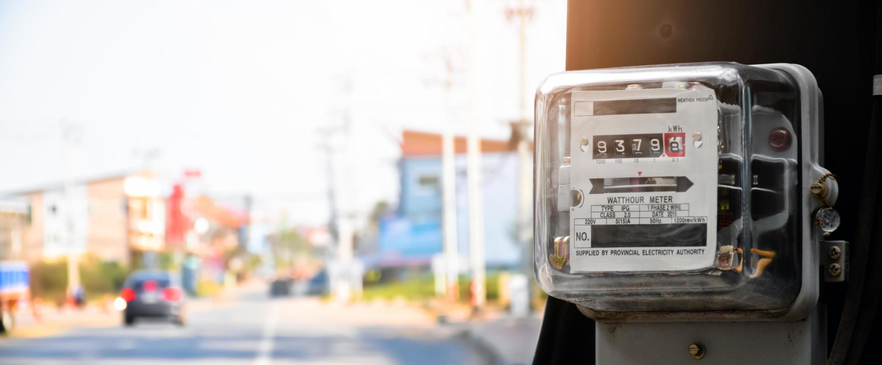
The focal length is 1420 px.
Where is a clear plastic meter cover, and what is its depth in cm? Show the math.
Location: (669, 187)
Edges: (537, 182), (796, 195)
Apparent size = √((796 - 537)² + (195 - 182)²) = 259 px
Actual size ≈ 15.1 cm
Distance from the camera = focal length · actual size / apparent size = 1420 · 15.1 / 259 = 82.8 cm
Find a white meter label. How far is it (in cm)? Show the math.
Location: (643, 180)
Edges: (638, 270), (650, 89)
Apparent size = √((650 - 638)² + (270 - 89)²) = 181 px
Actual size ≈ 10.6 cm
Distance from the camera = focal length · actual size / apparent size = 1420 · 10.6 / 181 = 83.2 cm
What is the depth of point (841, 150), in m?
0.872
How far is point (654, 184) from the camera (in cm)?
82.2
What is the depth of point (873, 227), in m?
0.834
